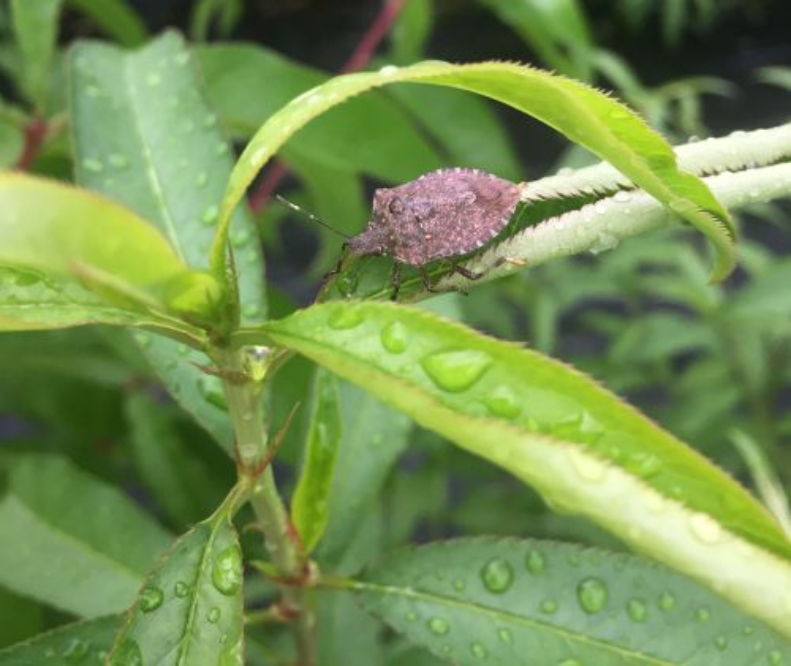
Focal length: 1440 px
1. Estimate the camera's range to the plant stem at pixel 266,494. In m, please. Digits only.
0.147
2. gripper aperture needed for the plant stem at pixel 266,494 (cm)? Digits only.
0.3
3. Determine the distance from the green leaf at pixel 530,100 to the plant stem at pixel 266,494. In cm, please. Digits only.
5.1
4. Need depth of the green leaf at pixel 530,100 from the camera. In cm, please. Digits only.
11.9
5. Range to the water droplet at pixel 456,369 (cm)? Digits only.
11.5
